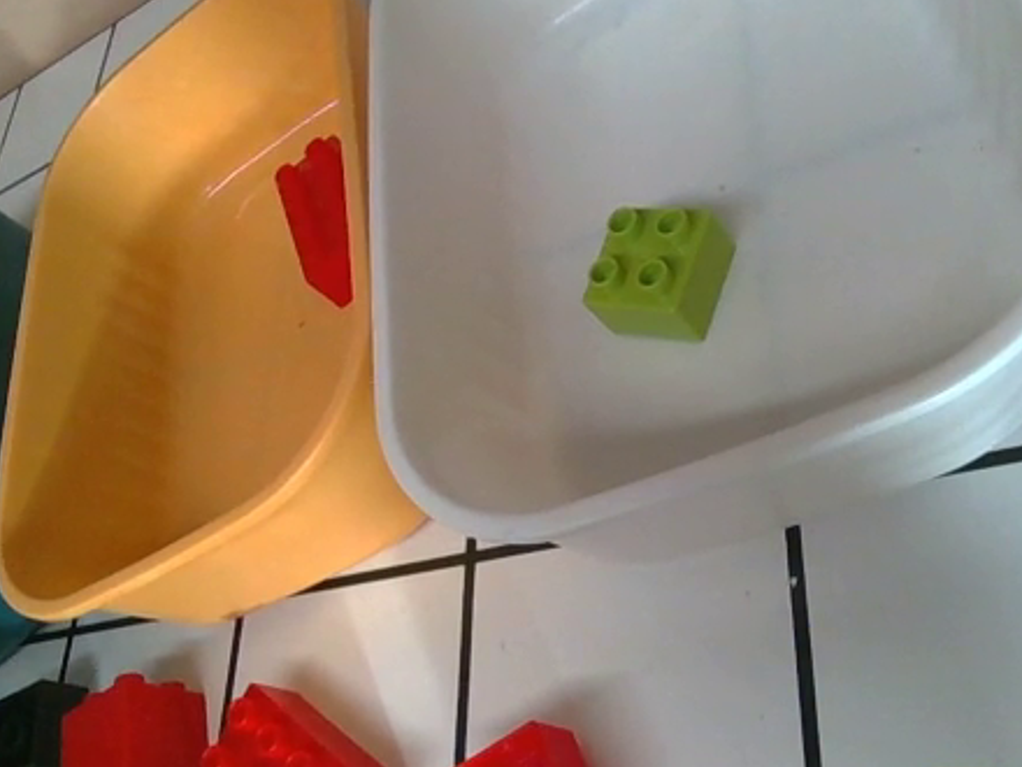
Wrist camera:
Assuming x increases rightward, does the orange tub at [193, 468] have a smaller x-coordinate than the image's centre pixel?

yes

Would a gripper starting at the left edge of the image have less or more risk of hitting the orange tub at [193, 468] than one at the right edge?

more

